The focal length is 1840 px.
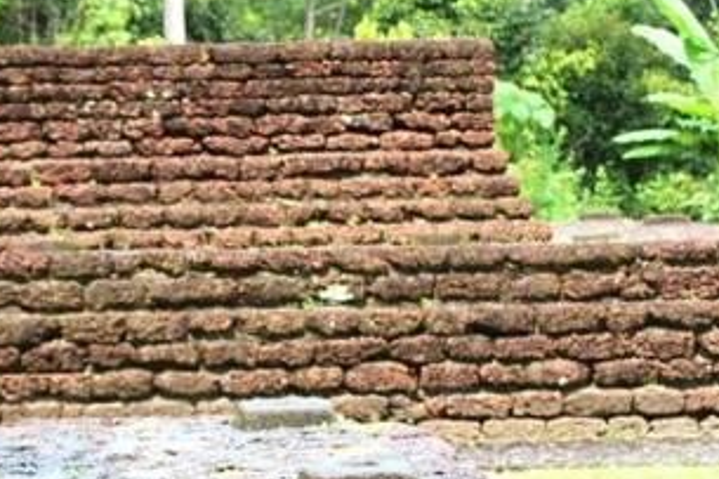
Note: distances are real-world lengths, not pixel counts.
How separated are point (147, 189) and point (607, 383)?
341cm

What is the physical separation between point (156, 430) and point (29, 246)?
346cm

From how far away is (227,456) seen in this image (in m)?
7.14

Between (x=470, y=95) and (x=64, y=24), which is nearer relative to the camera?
(x=470, y=95)

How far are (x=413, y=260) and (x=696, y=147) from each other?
922cm

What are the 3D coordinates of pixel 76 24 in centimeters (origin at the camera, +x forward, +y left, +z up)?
(2484, 384, 291)

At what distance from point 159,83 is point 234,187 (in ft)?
2.99

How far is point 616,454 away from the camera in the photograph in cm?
987

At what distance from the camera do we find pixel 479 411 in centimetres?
1005

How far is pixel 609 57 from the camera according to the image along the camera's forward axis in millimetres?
25707

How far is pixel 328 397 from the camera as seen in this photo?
9.94 metres

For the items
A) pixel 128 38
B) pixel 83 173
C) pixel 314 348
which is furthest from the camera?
pixel 128 38

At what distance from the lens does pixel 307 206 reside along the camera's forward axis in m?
12.0

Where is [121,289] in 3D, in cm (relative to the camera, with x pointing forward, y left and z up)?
(977, 127, -26)

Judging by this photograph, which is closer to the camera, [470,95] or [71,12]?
[470,95]

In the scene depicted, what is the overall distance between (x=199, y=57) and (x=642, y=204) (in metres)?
10.7

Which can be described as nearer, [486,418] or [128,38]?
[486,418]

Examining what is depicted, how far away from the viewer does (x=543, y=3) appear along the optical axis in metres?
30.3

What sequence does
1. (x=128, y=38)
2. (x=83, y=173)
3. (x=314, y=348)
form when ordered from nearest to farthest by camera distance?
(x=314, y=348) < (x=83, y=173) < (x=128, y=38)

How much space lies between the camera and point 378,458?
6.67 meters

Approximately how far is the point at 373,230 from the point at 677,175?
10.4 metres

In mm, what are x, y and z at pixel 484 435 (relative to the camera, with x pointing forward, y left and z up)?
(10062, -678, -1065)

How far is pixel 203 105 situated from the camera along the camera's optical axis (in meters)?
12.3
